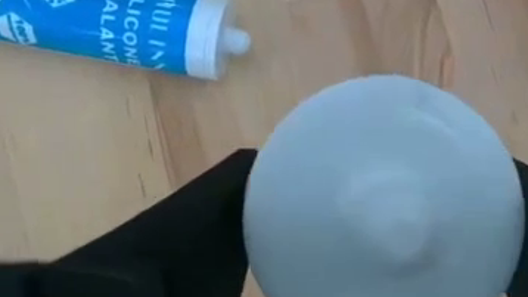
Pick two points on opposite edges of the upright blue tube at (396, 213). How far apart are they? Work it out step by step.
True span ≈ 4.9 cm
Edge pixels: (242, 213), (524, 213)
Span in the image = 524 - 242 = 282 px
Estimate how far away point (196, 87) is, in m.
0.293
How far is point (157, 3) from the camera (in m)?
0.249
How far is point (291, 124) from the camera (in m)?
0.084
